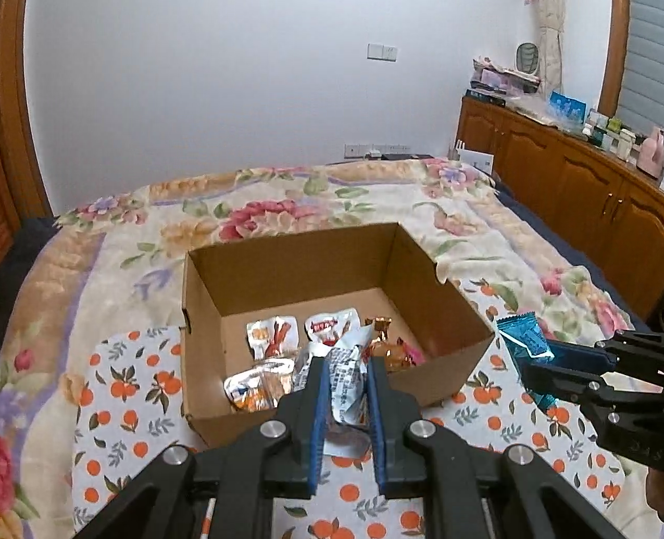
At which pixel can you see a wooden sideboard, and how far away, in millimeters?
(587,185), 1047 millimeters

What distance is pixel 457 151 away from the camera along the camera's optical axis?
172.5 cm

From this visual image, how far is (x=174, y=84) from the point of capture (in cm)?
126.1

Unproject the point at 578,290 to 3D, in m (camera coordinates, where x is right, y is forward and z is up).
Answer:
(0.575, 0.584, -0.042)

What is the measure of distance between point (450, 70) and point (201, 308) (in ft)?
6.495

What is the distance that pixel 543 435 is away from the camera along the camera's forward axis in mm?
318

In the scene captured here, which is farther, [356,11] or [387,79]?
[387,79]

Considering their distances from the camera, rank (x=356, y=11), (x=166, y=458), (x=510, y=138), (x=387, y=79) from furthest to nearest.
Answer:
(x=387, y=79) > (x=510, y=138) > (x=356, y=11) > (x=166, y=458)

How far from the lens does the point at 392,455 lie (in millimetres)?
69

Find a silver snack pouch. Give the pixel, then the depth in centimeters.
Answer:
[347, 388], 11.7 centimeters

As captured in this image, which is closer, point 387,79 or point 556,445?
point 556,445

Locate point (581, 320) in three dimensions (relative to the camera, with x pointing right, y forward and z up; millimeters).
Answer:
(526, 518, -101)

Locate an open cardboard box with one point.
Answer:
[462,351]

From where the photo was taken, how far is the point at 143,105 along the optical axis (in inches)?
49.64

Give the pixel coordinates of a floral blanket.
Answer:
(259, 211)

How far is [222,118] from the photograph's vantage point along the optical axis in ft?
4.819

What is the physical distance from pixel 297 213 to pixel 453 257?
39.5 centimetres

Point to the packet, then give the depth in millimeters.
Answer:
[524, 338], 176 millimeters

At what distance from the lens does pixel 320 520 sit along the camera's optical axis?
251mm

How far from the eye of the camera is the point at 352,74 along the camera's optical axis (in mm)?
1515

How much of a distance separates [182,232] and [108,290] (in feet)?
0.806

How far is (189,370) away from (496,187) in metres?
1.146
